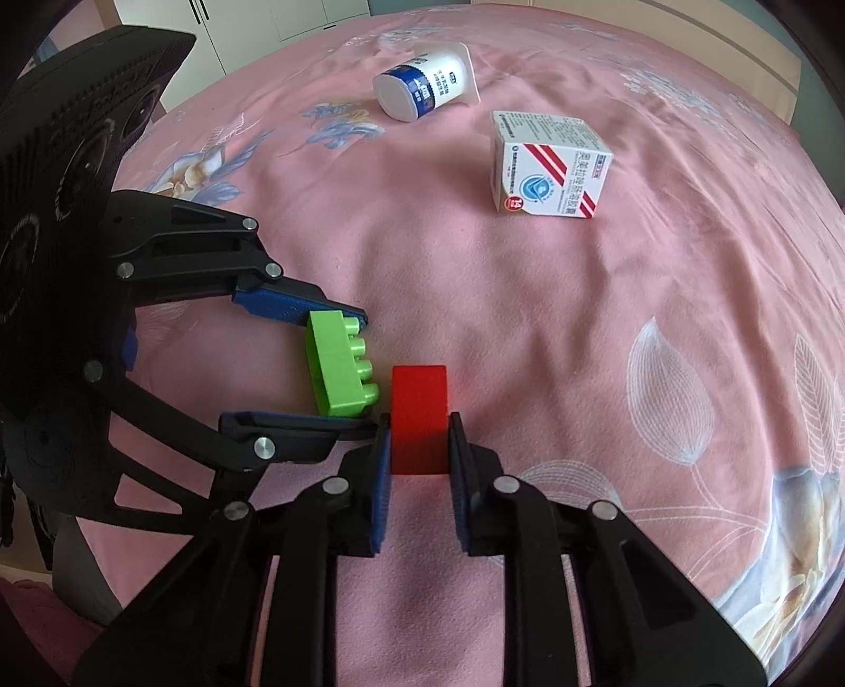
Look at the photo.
> What is the distance between the camera and the red block?
4.4 inches
> Let me know whether the red block exceeds 0.3 inches in width.
Yes
> From the image, estimate how long the red block really is.
1.5 inches
